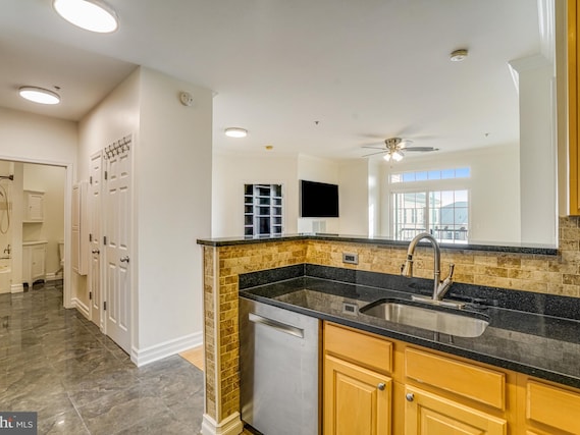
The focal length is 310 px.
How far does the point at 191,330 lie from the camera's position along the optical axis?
3124 mm

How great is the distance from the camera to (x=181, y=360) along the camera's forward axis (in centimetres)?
286

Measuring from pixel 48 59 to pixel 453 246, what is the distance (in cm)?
353

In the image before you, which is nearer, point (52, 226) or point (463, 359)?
point (463, 359)

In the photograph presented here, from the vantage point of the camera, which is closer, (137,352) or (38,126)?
(137,352)

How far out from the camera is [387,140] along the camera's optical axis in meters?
5.42

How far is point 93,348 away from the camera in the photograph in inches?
120

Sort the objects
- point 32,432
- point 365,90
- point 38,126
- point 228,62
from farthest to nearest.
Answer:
point 38,126
point 365,90
point 228,62
point 32,432

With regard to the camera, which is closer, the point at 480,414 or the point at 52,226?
the point at 480,414

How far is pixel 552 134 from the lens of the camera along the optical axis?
8.01ft

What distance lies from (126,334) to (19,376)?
2.60ft

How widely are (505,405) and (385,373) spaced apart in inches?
16.3

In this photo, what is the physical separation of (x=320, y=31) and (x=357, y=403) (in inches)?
94.6

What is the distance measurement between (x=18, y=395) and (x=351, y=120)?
458 centimetres

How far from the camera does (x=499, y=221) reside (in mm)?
6283

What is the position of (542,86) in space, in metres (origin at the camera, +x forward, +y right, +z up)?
(2.59, 2.16, 1.12)

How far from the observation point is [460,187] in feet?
22.4

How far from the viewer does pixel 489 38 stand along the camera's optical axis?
237cm

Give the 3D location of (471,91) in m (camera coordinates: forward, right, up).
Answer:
(3.41, 2.04, 1.42)

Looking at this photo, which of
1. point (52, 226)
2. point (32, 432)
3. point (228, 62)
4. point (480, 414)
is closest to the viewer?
point (480, 414)

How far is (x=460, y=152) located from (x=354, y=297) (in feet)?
20.8

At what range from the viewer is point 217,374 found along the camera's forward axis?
70.0 inches

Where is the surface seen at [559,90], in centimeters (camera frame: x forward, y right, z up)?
(124, 110, 52)
